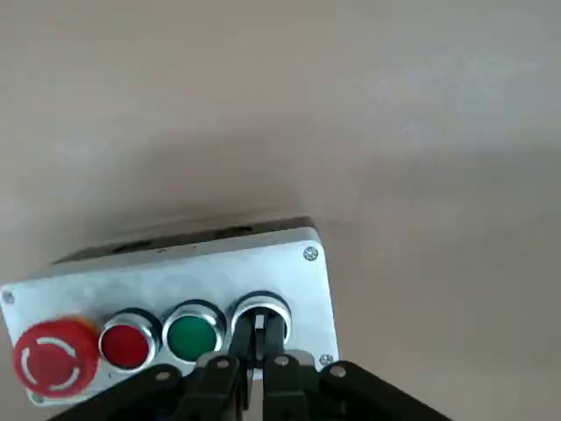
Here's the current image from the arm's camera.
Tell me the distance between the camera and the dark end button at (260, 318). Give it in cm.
Approx. 15.2 cm.
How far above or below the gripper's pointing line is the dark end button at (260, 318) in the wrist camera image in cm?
0.7 cm up.
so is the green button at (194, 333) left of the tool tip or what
Yes.
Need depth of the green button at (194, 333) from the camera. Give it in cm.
Approx. 15.2 cm.
